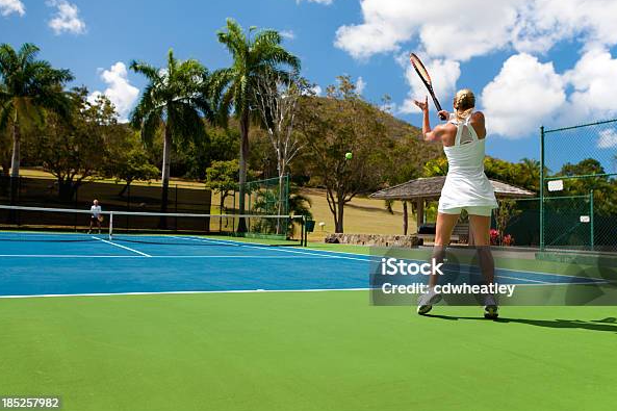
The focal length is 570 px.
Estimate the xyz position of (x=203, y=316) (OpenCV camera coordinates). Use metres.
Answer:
(-0.84, 0.89, 4.54)

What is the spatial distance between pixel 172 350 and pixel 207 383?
2.37 feet

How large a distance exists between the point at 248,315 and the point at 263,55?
2782cm

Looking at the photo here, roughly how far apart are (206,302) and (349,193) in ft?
110

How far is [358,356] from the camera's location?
334cm

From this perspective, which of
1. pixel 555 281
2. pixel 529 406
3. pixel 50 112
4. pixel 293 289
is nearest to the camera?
pixel 529 406

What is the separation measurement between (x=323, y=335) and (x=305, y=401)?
1.39 metres

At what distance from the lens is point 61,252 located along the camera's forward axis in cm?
1183

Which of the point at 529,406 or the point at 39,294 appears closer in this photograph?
the point at 529,406

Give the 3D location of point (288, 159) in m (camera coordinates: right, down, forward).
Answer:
(-1.11, -2.58, 32.07)

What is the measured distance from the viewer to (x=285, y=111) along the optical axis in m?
31.9

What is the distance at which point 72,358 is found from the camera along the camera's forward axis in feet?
10.3

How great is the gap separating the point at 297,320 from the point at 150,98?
30.3 meters

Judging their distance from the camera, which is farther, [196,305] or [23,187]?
[23,187]

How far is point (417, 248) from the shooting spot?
2160 cm

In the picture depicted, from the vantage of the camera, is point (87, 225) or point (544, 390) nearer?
point (544, 390)

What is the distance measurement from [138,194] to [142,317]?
27146mm

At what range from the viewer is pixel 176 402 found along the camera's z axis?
248 centimetres

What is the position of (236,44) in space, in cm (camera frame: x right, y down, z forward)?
(-390, -876, 3094)

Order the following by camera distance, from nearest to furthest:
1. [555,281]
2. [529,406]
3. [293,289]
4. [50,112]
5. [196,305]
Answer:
[529,406] < [196,305] < [293,289] < [555,281] < [50,112]

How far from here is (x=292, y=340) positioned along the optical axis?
371cm

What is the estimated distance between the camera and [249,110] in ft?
104

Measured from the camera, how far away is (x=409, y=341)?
3753mm
